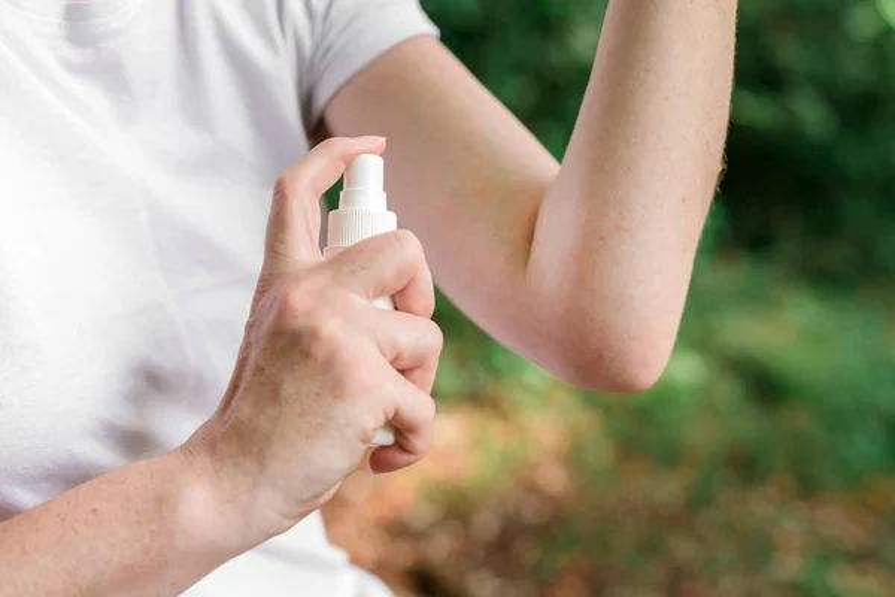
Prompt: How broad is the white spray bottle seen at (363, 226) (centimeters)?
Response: 2.9 cm.

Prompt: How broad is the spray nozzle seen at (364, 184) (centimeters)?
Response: 1.7 cm.

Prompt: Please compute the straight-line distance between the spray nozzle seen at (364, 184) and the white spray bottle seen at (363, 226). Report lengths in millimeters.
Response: 18 mm.

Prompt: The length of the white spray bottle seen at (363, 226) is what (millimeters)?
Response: 123 mm.

